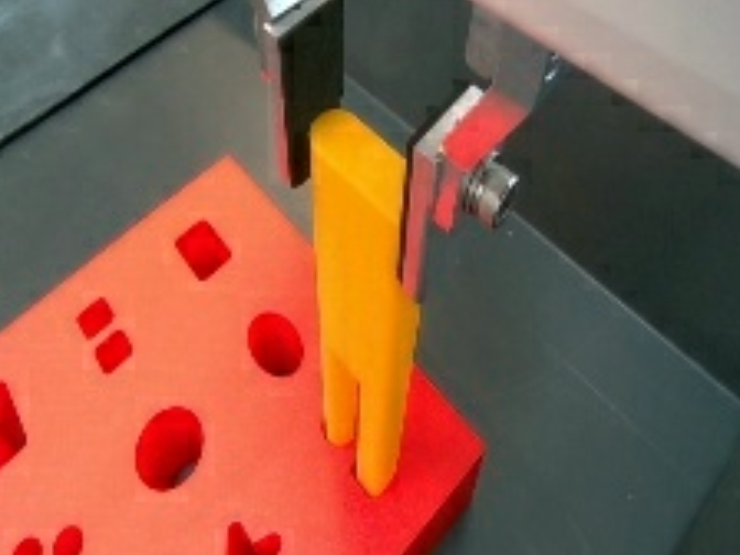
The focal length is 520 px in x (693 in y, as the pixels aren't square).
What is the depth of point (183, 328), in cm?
30.2
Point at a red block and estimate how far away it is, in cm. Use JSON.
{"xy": [97, 540], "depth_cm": 24.9}
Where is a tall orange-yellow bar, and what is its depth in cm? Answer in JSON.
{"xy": [368, 328], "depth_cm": 17.3}
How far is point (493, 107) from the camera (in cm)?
10.3
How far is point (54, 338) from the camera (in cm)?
30.6
